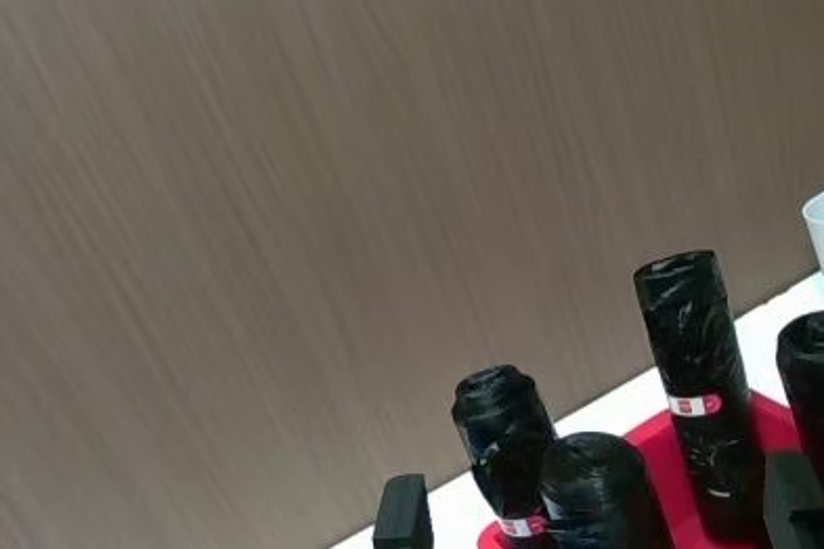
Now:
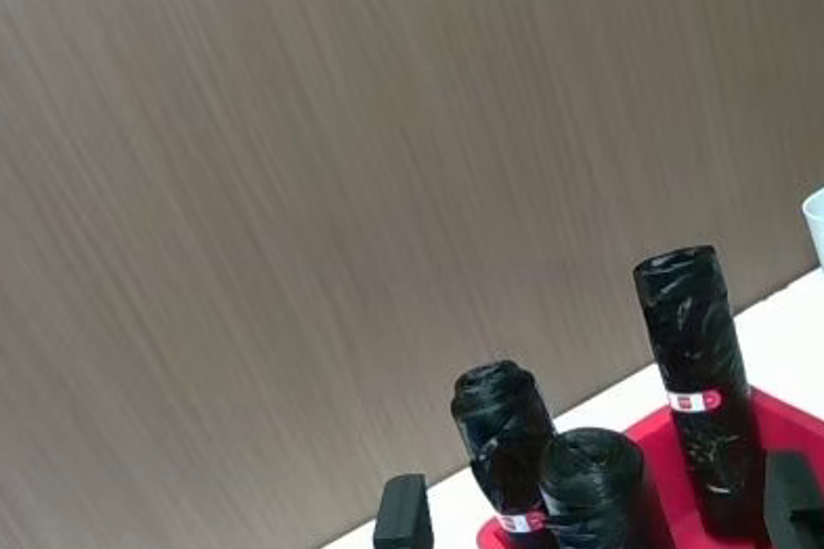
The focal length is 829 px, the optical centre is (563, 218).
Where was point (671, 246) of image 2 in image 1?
[672, 250]
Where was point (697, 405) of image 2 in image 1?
[697, 409]
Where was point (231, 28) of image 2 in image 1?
[232, 32]
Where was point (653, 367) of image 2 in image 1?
[654, 371]
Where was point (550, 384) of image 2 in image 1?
[551, 388]
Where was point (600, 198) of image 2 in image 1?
[600, 201]
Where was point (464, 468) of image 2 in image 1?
[465, 472]
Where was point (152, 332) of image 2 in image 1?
[153, 335]
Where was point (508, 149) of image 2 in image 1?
[508, 153]
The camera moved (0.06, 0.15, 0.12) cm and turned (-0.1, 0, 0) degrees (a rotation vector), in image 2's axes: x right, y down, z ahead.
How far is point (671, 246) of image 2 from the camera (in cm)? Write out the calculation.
Match in image 1: (672, 250)
Lens distortion: small
Corrected for the turn = (672, 250) rotated by (0.1, 0, 0) degrees = (672, 249)
Parallax in y = 249 - 246 = 3 px, too small to triangulate
Depth by eye ≈ 66.3 cm
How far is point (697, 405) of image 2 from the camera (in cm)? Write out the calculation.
Match in image 1: (697, 409)
Lens distortion: small
Corrected for the turn = (697, 409) rotated by (0.1, 0, 0) degrees = (697, 407)
Parallax in y = 407 - 405 = 2 px, too small to triangulate
Depth by eye ≈ 43.9 cm
